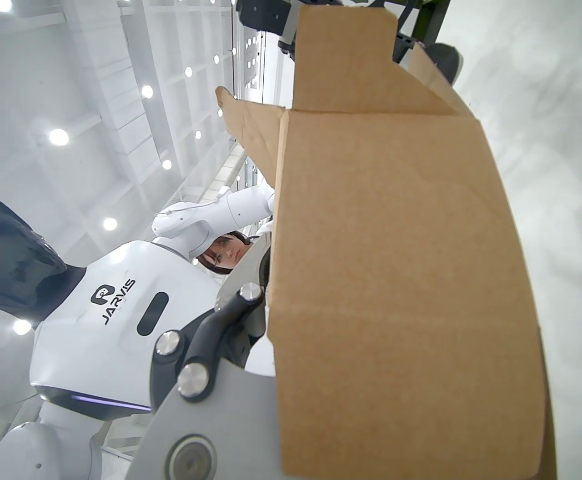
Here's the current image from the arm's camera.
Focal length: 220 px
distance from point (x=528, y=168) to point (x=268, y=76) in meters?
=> 6.41 meters
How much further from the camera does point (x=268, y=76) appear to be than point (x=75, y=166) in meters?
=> 2.21 meters
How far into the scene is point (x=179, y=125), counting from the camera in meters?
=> 4.47 meters
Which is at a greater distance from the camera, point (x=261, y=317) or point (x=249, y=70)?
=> Point (x=249, y=70)
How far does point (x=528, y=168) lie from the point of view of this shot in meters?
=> 0.22 meters
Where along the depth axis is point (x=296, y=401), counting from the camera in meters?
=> 0.05 meters
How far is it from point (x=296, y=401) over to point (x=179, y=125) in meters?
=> 5.51 meters
